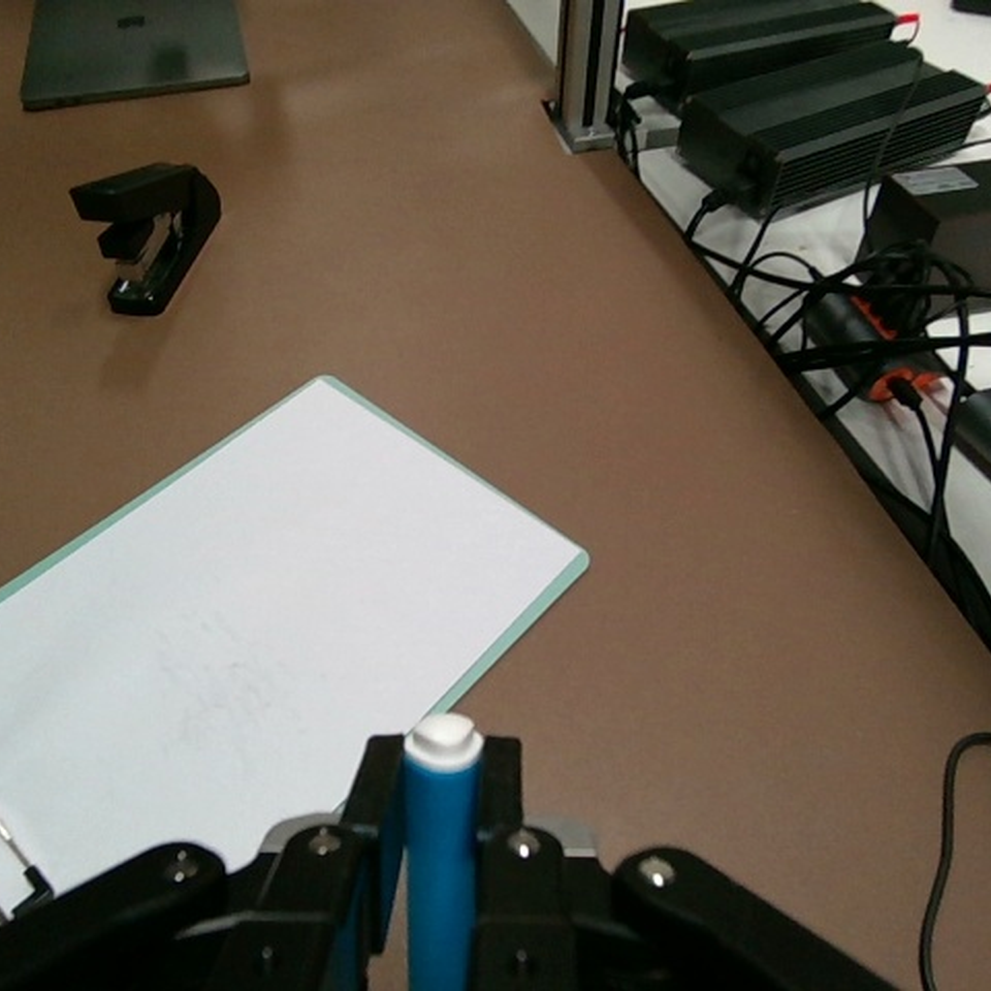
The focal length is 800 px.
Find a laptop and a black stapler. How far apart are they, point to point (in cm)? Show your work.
Laptop: at (93, 50), depth ~ 81.2 cm
Black stapler: at (157, 207), depth ~ 55.2 cm
Offset across the image ~ 31.4 cm
Depth offset = 81.2 - 55.2 = 26.0 cm
Straight-line distance = sqrt(offset across the image**2 + depth offset**2) = sqrt(31.4**2 + 26.0**2) = 40.8 cm
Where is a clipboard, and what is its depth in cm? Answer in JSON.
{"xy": [186, 680], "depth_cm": 38.5}
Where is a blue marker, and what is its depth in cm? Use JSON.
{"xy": [442, 748], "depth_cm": 14.3}
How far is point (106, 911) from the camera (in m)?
0.10
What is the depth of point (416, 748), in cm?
14.5
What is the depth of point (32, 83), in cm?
76.5
